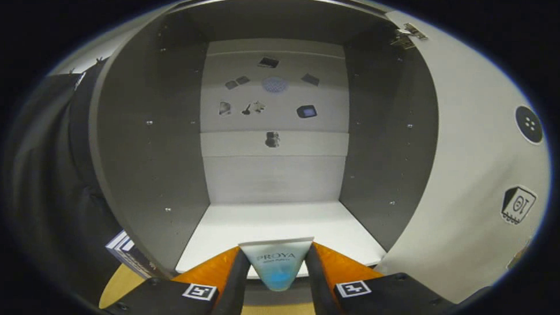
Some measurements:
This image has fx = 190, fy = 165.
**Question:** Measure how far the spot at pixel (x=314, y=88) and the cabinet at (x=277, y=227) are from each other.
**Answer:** The distance from the spot at pixel (x=314, y=88) to the cabinet at (x=277, y=227) is 15.3 inches.

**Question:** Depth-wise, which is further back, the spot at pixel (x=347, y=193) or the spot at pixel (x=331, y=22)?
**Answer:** Of the spot at pixel (x=347, y=193) and the spot at pixel (x=331, y=22), the more remote from the camera is the spot at pixel (x=347, y=193).

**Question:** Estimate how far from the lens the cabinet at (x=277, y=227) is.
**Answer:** In camera coordinates, the cabinet at (x=277, y=227) has a depth of 17.7 inches.

